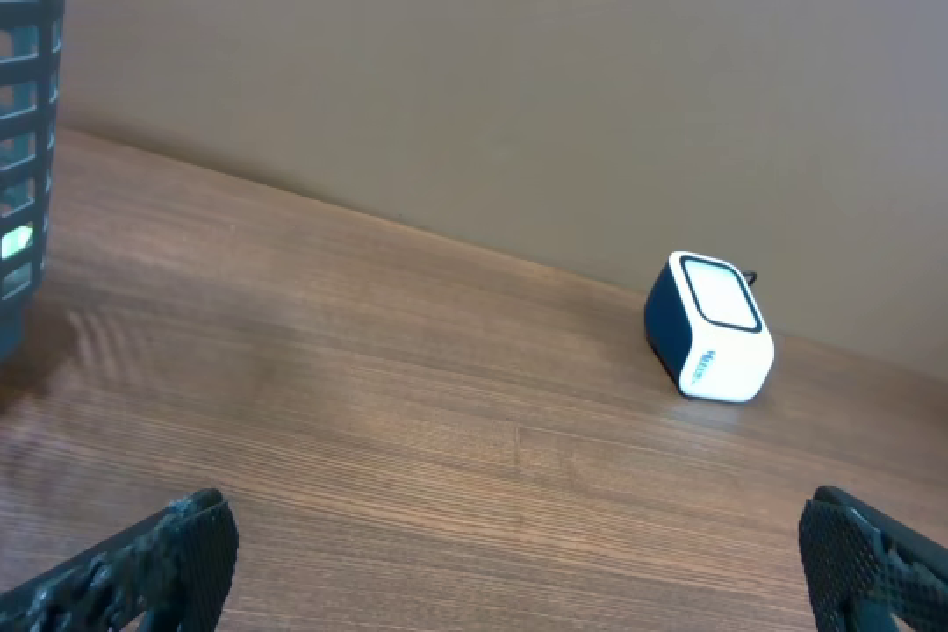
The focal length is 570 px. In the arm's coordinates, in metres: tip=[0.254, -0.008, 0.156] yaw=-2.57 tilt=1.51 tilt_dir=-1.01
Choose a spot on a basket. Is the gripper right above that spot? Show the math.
Basket: pixel (11, 32)
Where the gripper would land: below the picture
Error right in the picture ≈ -0.215 m
Error up in the picture ≈ 0.188 m
Picture right, in the arm's axes = (cos(yaw), sin(yaw)) = (cos(-2.57), sin(-2.57)) = (-0.841, -0.541)
Picture up, in the arm's axes = (-sin(yaw), cos(yaw)) = (0.541, -0.841)
Move = error right · picture right + error up · picture up = -0.215 · (-0.841, -0.541) + 0.188 · (0.541, -0.841) = (0.283, -0.042) m
Goal = tip + move = (0.254, -0.008) + (0.283, -0.042) = (0.537, -0.050) m
Distance to move = √(0.283² + (-0.042)²) = 0.286 m
Lined up (within 0.02 m)? 0.286 ≥ 0.02, so no
